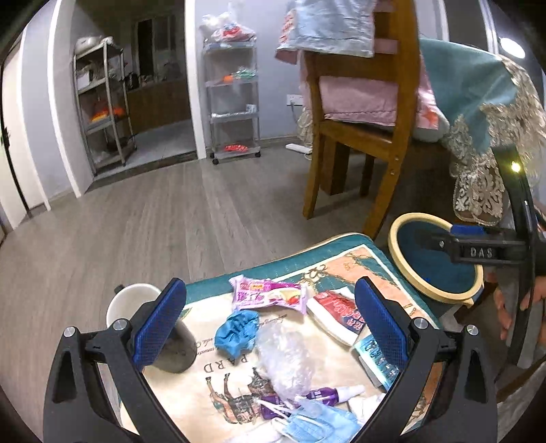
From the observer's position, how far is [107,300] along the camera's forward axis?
0.533 m

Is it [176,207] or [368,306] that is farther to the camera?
[176,207]

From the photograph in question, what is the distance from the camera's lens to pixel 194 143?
1.856 meters

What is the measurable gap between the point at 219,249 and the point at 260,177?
0.593 m

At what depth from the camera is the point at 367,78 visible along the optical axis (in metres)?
0.388

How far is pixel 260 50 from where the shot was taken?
1.142 metres

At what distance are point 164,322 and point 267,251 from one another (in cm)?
65.3

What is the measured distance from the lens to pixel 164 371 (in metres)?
0.212

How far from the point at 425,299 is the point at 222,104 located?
153.8cm

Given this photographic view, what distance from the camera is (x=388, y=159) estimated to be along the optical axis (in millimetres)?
452

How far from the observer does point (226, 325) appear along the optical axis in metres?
0.240

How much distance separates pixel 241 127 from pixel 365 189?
0.989 m

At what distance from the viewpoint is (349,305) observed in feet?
0.933

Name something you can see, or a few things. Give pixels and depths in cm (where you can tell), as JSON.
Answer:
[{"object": "crumpled blue glove", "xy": [236, 332], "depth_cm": 24.2}, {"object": "wooden chair", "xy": [361, 129], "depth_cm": 51.2}, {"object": "blue face mask", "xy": [317, 425]}, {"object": "patterned cushion", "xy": [218, 313], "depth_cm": 29.5}, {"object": "purple tube", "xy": [324, 395], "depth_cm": 17.7}, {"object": "pink snack wrapper", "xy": [269, 296], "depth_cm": 30.4}]

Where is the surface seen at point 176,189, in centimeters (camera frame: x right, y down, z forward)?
(-54.6, -19.7, 112.5)

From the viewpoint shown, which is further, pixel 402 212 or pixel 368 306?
pixel 402 212

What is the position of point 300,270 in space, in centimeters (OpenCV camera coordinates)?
(5.2, 8.4, 36.1)
